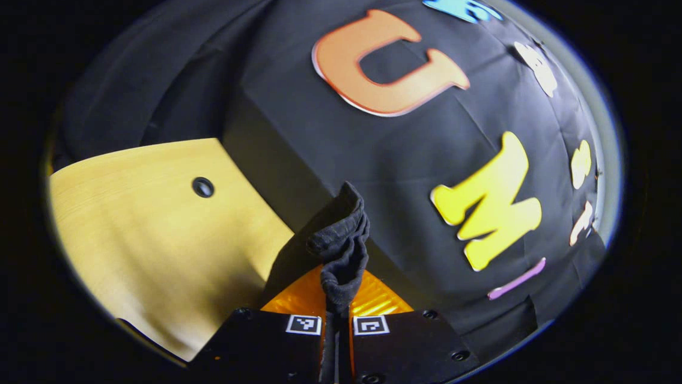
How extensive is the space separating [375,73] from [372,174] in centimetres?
24.0

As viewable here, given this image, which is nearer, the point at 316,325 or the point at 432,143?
the point at 316,325

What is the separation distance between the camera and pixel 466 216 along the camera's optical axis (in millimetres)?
391

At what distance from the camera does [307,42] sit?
0.298 meters

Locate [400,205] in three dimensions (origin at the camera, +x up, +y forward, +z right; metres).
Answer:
(-0.033, 0.398, 0.128)

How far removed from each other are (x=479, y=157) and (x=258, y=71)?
54.9cm

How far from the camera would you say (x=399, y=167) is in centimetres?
37.0

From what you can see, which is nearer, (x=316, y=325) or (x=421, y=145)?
(x=316, y=325)

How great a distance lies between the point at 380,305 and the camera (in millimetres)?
81

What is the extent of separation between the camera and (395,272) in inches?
18.64

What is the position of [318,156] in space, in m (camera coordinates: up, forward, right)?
(0.082, 0.383, -0.045)

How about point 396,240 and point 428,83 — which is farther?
point 396,240

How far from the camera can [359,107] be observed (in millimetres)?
342

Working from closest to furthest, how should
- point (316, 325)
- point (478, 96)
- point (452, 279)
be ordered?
1. point (316, 325)
2. point (478, 96)
3. point (452, 279)

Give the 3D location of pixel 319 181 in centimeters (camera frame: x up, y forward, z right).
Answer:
(2.6, 40.3, -4.5)

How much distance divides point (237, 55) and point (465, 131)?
0.588 meters

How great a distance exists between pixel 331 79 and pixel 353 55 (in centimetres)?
8.0

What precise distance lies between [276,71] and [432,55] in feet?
1.131

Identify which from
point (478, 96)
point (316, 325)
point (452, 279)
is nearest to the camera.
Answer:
point (316, 325)

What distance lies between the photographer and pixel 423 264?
0.452m

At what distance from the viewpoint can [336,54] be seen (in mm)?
305

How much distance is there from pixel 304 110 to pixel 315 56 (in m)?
0.146

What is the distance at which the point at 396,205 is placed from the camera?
40.0cm
